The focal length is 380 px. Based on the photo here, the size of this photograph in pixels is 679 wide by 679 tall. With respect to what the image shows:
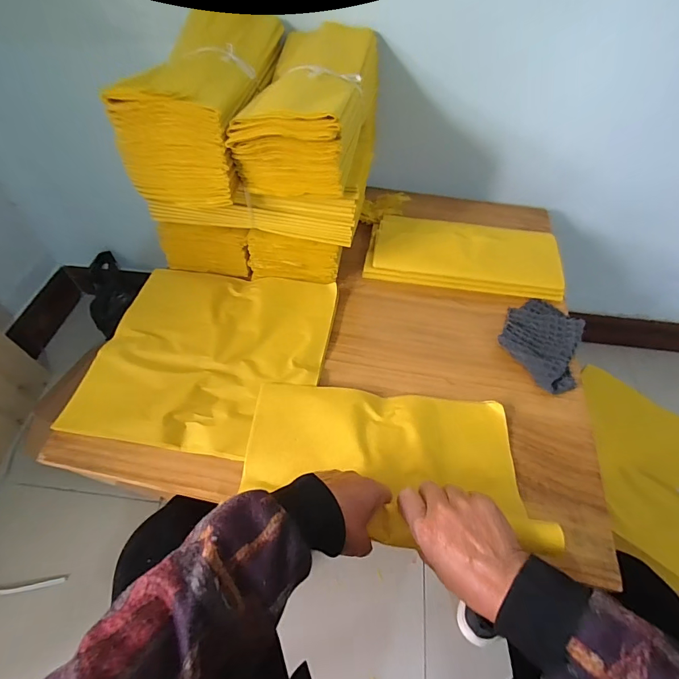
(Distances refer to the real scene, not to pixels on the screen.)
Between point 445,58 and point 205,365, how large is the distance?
0.990 meters

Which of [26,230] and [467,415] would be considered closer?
[467,415]

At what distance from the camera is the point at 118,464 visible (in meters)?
0.453

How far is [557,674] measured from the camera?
9.99 inches

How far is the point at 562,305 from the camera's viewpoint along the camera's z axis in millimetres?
602

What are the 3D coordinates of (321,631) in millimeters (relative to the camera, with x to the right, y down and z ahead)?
(-35, 549, 717)

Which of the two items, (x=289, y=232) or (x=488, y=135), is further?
(x=488, y=135)

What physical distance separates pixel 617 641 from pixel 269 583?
8.95 inches

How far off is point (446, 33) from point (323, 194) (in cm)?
77.6

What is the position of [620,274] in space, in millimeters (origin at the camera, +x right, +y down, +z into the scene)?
(717, -165, 974)

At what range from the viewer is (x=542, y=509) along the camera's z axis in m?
0.426

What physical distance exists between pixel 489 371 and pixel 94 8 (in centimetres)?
141.1

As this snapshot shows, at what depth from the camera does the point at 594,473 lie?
1.481 ft

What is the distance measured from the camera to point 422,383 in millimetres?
528

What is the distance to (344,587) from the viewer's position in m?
0.760

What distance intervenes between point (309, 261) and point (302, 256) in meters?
0.014

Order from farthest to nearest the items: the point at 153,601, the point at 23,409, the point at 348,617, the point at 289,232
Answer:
the point at 23,409 > the point at 348,617 > the point at 289,232 > the point at 153,601

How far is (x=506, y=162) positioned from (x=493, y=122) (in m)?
0.109

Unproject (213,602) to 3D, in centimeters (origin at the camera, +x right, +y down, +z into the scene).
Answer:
(-8.0, 16.6, 24.1)

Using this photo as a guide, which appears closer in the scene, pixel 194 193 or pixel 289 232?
pixel 194 193

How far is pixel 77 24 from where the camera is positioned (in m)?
1.042

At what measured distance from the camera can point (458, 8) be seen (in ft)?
2.997

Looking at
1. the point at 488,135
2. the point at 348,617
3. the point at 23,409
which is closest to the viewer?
the point at 348,617
